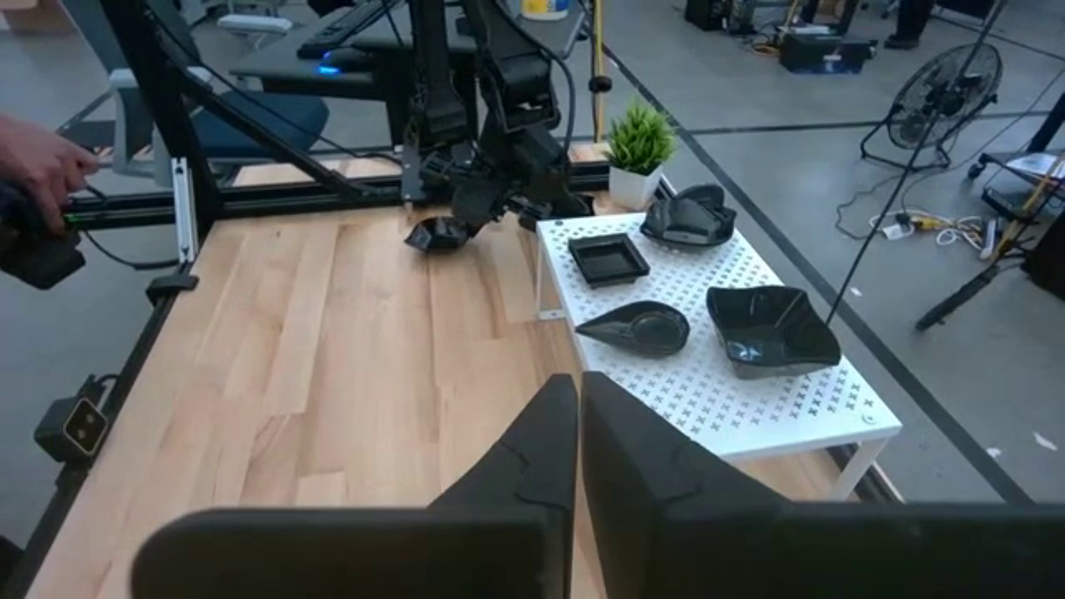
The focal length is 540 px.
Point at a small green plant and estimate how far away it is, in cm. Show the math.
Location: (641, 133)
Endpoints: (613, 165), (663, 116)
Size in pixels = √((663 − 613)² + (165 − 116)²) = 70 px
True size ≈ 10.3 cm
Distance = focal length × true size / size in pixels = 540 × 10.3 / 70 = 79.5 cm
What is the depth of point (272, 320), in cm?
67.4
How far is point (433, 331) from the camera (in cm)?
66.3
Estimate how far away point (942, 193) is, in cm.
272.0
